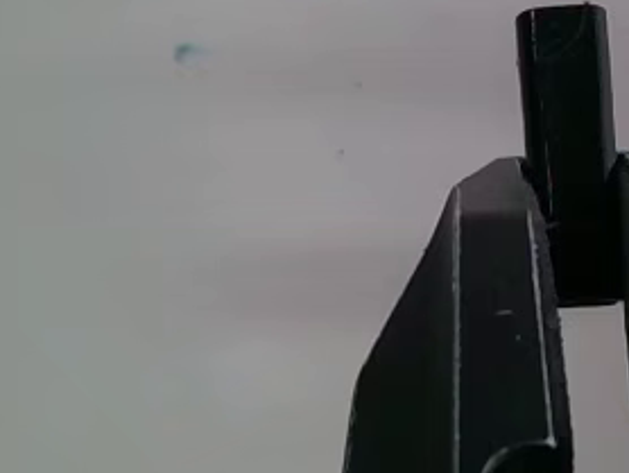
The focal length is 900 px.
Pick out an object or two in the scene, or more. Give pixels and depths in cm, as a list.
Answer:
- cap [564,91]: 9.5 cm

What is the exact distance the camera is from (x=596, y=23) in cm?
9.4

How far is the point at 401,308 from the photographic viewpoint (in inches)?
2.85

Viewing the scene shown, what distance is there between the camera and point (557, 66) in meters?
0.10

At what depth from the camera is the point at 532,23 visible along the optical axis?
0.313ft

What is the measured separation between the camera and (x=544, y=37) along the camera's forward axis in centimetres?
9.5

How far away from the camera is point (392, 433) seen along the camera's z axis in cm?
6.4
